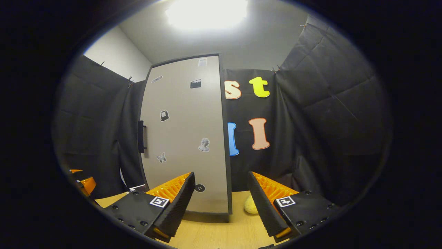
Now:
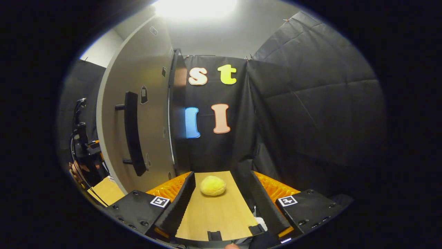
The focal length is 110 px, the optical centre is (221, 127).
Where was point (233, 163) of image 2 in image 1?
hidden
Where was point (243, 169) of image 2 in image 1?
hidden
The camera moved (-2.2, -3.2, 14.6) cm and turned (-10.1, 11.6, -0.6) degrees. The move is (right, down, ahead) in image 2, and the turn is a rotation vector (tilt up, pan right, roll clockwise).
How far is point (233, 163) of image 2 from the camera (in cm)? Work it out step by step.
In image 1: hidden, so can't triangulate
Estimated depth ≈ 103.7 cm
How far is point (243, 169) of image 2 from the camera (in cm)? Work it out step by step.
In image 1: hidden, so can't triangulate
Estimated depth ≈ 101.8 cm
